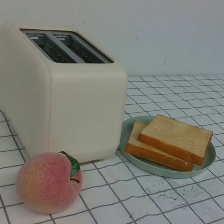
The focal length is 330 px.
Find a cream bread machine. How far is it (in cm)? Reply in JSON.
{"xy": [63, 99], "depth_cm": 42.2}
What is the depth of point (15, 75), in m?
0.49
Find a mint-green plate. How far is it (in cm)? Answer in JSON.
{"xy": [162, 169], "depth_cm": 55.4}
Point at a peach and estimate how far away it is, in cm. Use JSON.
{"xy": [49, 182], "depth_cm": 38.3}
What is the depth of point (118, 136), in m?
0.50
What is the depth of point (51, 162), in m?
0.39
